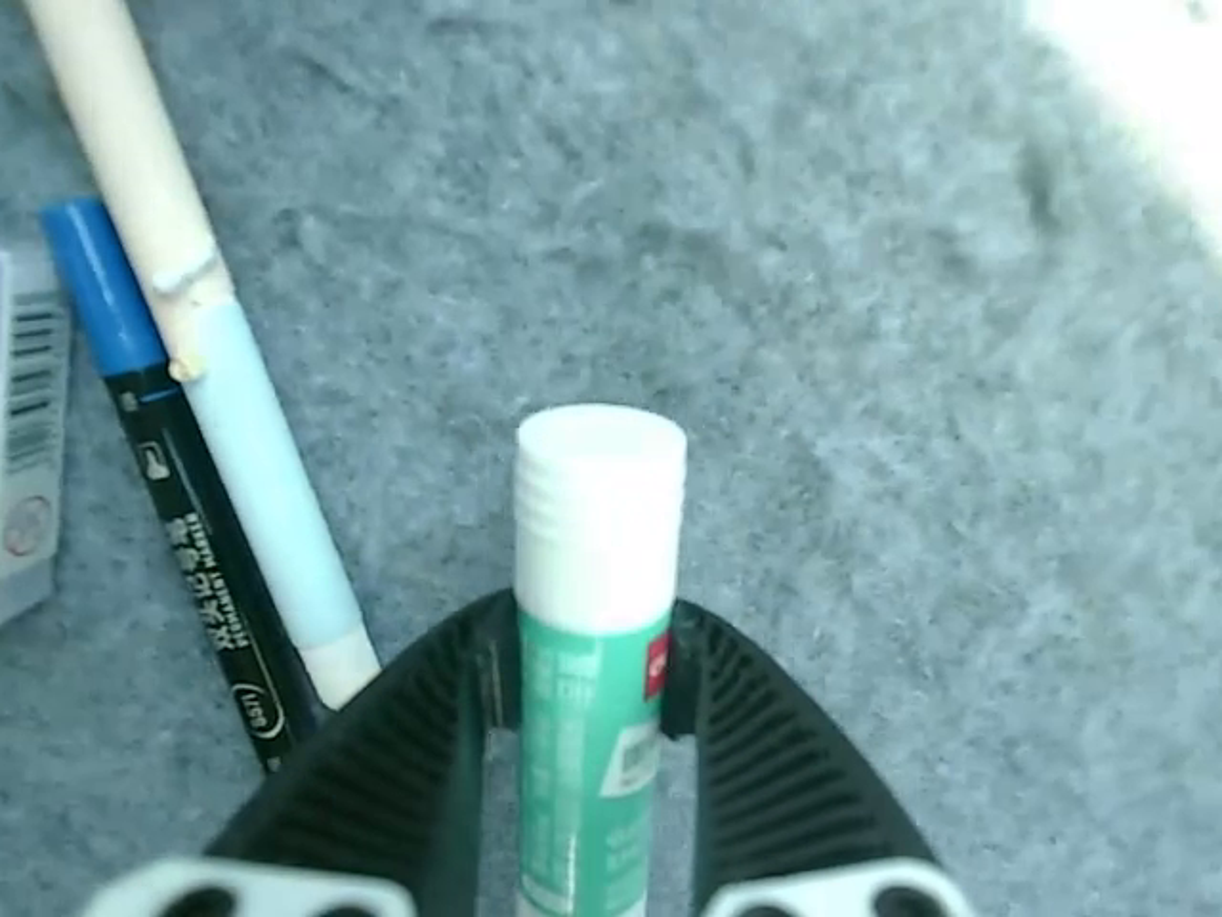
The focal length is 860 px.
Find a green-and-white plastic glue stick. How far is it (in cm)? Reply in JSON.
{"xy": [596, 516], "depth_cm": 10.8}
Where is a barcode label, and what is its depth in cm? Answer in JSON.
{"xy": [23, 457], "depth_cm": 13.4}
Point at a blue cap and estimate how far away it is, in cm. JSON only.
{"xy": [107, 291], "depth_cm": 12.9}
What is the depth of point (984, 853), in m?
0.17
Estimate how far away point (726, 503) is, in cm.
14.8
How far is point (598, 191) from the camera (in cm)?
13.3
